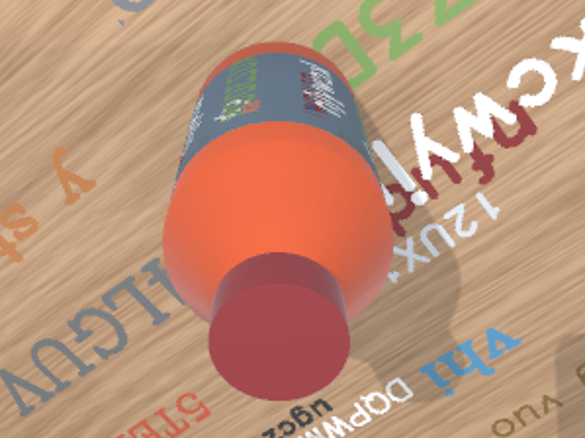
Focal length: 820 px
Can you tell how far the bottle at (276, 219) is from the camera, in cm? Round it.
That's 19cm.
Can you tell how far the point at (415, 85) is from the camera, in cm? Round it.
That's 29cm.
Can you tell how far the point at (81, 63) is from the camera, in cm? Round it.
That's 29cm.
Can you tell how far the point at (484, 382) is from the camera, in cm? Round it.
That's 35cm.
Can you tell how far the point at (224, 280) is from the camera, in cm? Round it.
That's 18cm.
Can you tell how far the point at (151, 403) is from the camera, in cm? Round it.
That's 35cm.
